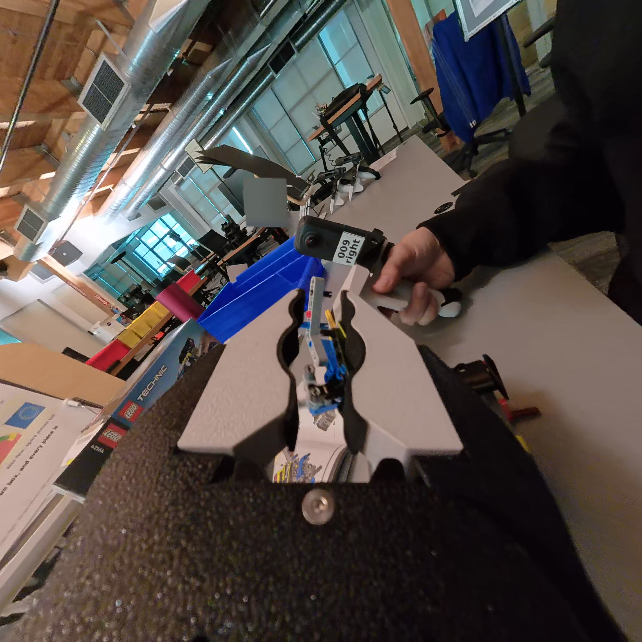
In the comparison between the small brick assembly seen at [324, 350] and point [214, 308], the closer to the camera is the small brick assembly seen at [324, 350].
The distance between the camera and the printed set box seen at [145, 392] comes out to 34.3 cm.
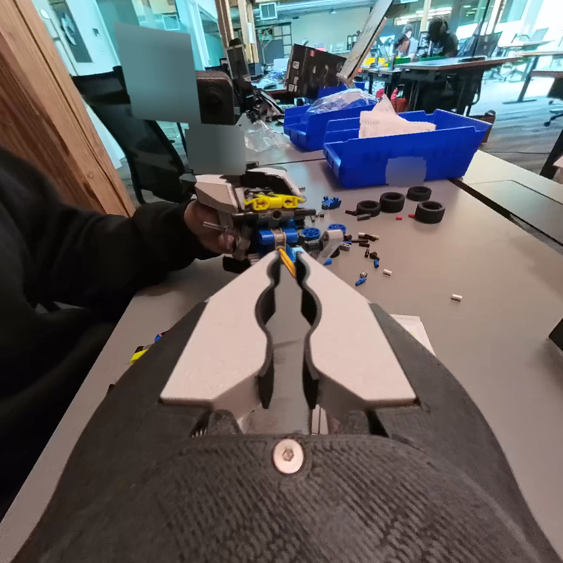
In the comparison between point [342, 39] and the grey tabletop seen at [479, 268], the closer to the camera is the grey tabletop seen at [479, 268].
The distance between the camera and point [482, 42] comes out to 262.8 cm.
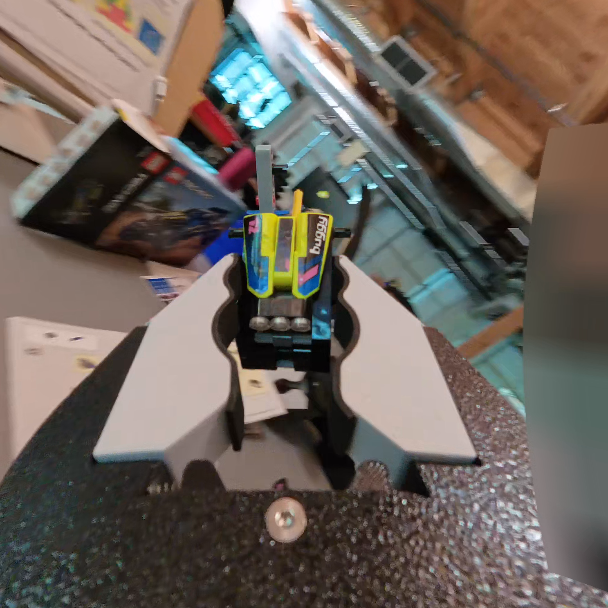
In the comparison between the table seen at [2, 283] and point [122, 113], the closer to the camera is the table seen at [2, 283].
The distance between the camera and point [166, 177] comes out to 33.9 cm.
